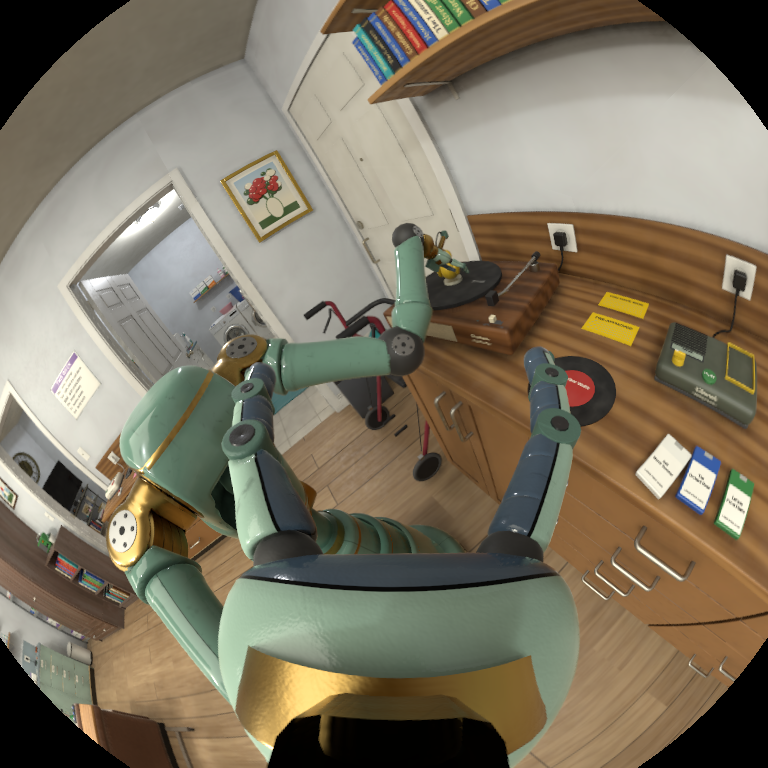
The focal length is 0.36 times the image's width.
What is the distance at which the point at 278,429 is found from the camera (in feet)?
7.81

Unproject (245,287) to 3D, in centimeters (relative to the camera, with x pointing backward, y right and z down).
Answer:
(-148.1, -84.7, -59.0)

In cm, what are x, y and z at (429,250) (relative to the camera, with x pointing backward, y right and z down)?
(-52.8, 9.5, -27.9)

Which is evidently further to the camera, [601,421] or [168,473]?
[601,421]

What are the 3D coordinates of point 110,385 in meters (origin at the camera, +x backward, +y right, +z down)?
(-1.194, -1.804, 0.010)

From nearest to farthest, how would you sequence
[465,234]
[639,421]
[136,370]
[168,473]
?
[168,473] < [639,421] < [465,234] < [136,370]

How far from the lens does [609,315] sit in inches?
19.18

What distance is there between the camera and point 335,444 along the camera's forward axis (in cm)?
190.9

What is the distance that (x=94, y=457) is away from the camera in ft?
3.98

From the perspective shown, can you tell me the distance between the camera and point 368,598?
25mm

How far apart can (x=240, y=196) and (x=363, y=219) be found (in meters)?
0.78

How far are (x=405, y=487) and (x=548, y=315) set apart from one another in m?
1.14

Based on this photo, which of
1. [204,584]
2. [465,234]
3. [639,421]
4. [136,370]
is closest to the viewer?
[204,584]

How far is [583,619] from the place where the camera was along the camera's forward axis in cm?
56.9

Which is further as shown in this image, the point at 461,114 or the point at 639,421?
the point at 461,114

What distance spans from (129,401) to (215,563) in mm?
1320

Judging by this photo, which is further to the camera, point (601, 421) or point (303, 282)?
point (303, 282)

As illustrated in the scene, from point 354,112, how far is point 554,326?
45.75 inches

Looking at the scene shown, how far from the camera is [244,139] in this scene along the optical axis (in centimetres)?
106.9

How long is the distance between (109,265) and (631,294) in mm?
5003

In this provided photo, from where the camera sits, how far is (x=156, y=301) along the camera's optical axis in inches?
143.15

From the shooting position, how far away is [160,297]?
3654 millimetres

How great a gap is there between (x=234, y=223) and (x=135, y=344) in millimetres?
1115
